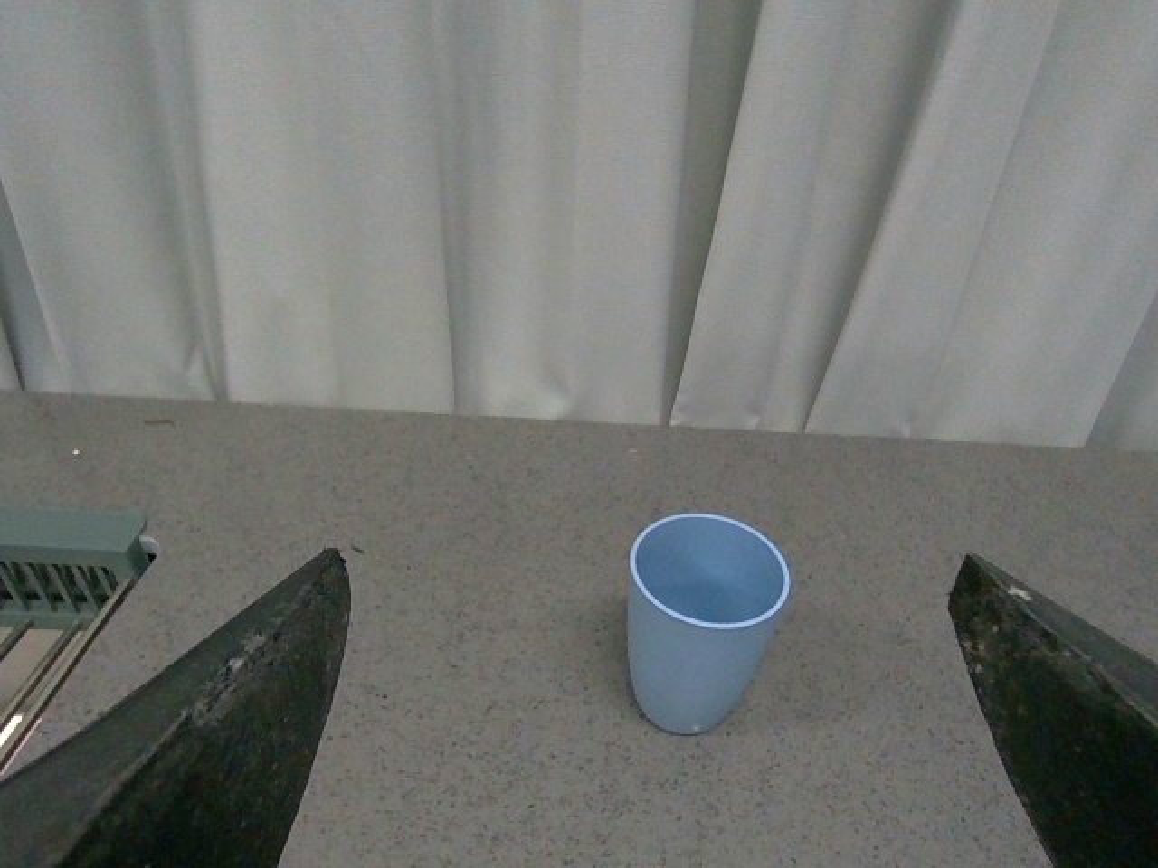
What's the grasp width for the blue cup near [710, 577]? (in inches) Answer in JSON.
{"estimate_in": 2.8}
I'd like the real length of the blue cup near [710, 577], please. (in inches) Answer in JSON.
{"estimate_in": 4.4}
What's the distance to the blue cup near [710, 577] from the camera position? (in inches) Answer in JSON.
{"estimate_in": 15.9}
